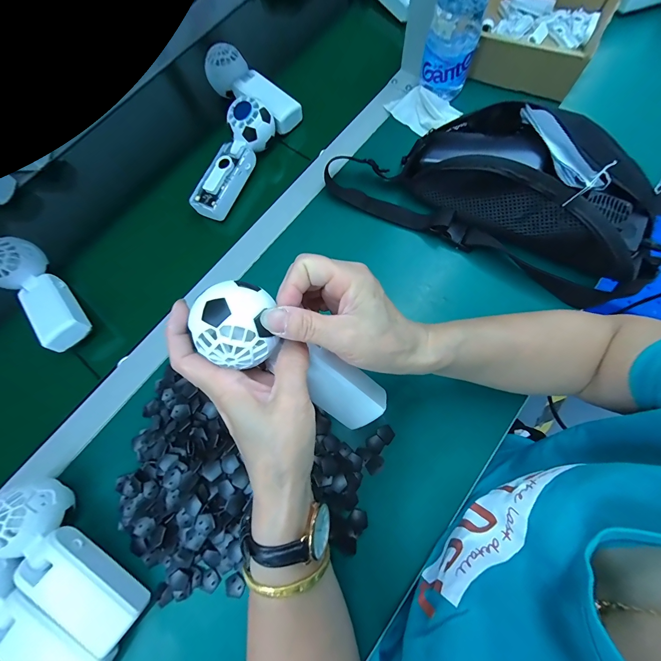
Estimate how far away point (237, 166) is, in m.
0.376
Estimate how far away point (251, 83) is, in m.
0.420
